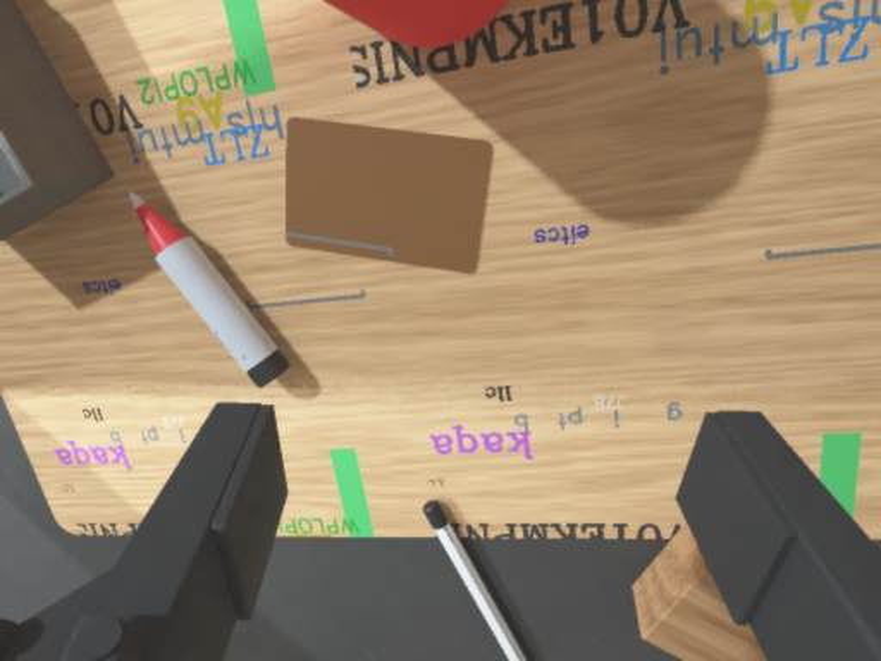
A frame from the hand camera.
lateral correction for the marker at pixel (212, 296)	Left
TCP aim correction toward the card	Left: 3 cm / up: 0 cm
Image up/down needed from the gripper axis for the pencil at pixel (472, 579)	Down
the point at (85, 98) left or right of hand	Left
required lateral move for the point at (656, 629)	Right
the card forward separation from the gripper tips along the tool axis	15 cm
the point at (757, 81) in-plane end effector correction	Right: 10 cm / up: 5 cm
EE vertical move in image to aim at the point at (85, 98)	Up
